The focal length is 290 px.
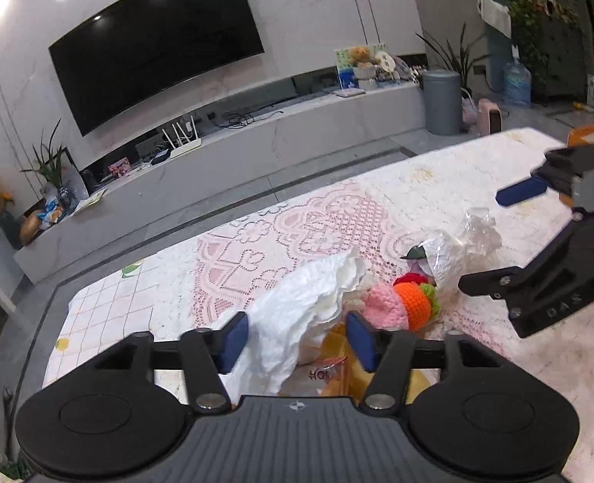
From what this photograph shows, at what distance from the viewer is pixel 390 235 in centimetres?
35.1

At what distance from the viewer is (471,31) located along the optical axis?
151.3 cm

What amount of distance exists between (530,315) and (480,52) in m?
2.64

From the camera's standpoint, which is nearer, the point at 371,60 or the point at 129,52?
the point at 129,52

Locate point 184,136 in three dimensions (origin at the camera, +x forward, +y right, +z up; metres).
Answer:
(1.532, -0.665, 0.619)

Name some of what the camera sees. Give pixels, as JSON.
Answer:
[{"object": "white crumpled tissue", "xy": [296, 311]}]

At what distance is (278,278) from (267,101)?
159.7cm

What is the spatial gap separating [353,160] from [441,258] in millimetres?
1336

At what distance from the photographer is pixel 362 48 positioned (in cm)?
147.6

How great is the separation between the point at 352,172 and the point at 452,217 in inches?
42.47

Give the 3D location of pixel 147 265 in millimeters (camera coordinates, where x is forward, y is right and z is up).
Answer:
(452, -259, -41)

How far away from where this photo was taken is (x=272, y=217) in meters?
0.46

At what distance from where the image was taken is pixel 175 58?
1.24 metres

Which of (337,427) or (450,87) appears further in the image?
(450,87)

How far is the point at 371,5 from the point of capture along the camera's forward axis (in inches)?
53.10

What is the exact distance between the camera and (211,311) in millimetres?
327

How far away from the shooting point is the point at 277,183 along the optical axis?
58.57 inches

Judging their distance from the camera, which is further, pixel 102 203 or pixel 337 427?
pixel 102 203
